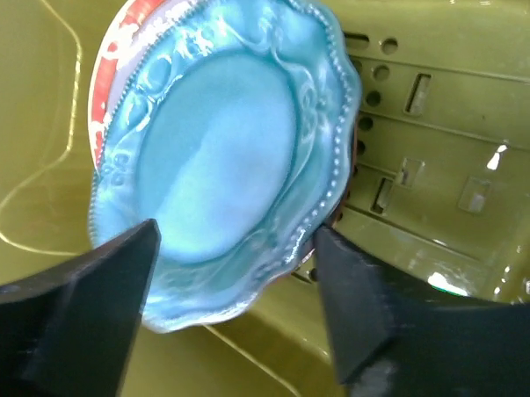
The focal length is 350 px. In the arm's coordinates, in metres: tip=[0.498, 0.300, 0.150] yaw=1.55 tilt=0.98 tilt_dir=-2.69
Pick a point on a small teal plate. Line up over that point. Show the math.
Small teal plate: at (229, 133)
Spot straight below the gripper: (260, 224)
Error right in the picture ≈ -0.018 m
Error up in the picture ≈ 0.045 m
Picture right, in the arm's axes = (cos(yaw), sin(yaw)) = (cos(1.55), sin(1.55)) = (0.021, 1.000)
Picture up, in the arm's axes = (-sin(yaw), cos(yaw)) = (-1.000, 0.021)
Move = error right × picture right + error up × picture up = -0.018 × (0.021, 1.000) + 0.045 × (-1.000, 0.021) = (-0.045, -0.017) m
New position = tip + move = (0.498, 0.300) + (-0.045, -0.017) = (0.453, 0.283) m
Distance to move = √((-0.045)² + (-0.017)²) = 0.048 m
Lined up before the move (within 0.02 m)? 0.048 ≥ 0.02, so no
